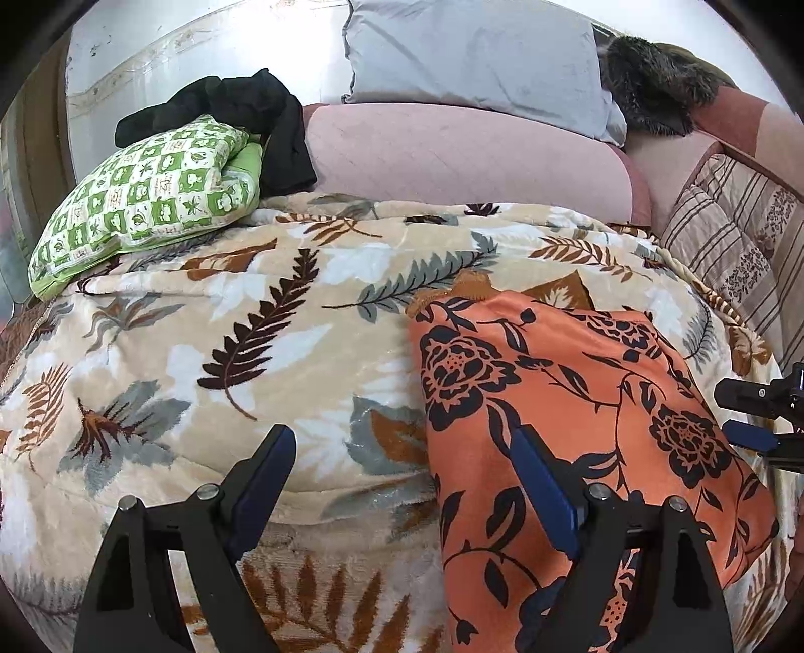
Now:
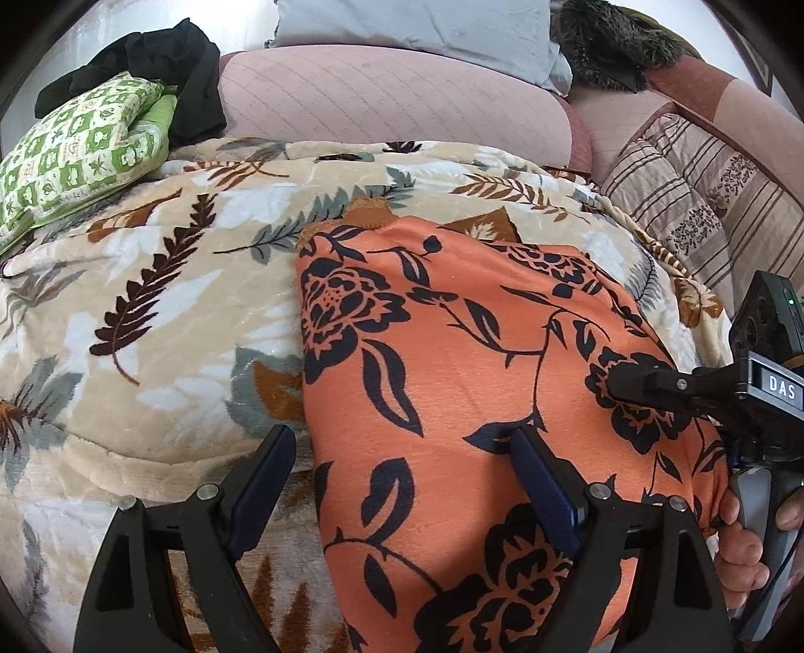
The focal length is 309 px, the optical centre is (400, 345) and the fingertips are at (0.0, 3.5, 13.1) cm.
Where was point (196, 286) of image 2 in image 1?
[308, 336]
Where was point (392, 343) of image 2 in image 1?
[510, 401]
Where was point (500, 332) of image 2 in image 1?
[588, 388]
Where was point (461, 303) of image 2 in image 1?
[556, 367]
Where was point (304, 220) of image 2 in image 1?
[403, 282]
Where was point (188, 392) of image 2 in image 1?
[309, 431]
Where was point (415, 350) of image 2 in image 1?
[527, 405]
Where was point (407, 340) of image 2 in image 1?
[521, 398]
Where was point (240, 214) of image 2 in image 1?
[343, 272]
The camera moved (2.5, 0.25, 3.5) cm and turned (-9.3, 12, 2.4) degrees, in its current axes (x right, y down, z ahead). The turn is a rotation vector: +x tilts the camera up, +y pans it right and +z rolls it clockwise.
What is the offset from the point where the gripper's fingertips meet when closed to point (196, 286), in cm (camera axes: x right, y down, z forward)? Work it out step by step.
In image 1: (308, 336)
Lens distortion: too large to triangulate
Depth ~ 19.5 cm
Right of the camera ~ -15.5 cm
Down from the camera ~ -4.6 cm
From the fingertips = (right, down, depth) - fingertips = (-15.5, -4.6, 19.5) - (0.0, 3.5, 13.1) = (-15.5, -8.1, 6.4) cm
Would closing now pinch that exact spot? no
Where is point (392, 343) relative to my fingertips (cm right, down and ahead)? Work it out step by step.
In image 1: (510, 401)
Lens distortion: too large to triangulate
Depth ~ 11.4 cm
Right of the camera = (x - centre x) * depth / focal length = (392 - 400) * 11.4 / 309 = -0.3 cm
Down from the camera = (y - centre y) * depth / focal length = (343 - 345) * 11.4 / 309 = -0.1 cm
From the fingertips = (right, down, depth) - fingertips = (-0.3, -0.1, 11.4) - (0.0, 3.5, 13.1) = (-0.3, -3.6, -1.7) cm
Would closing now pinch that exact spot? no
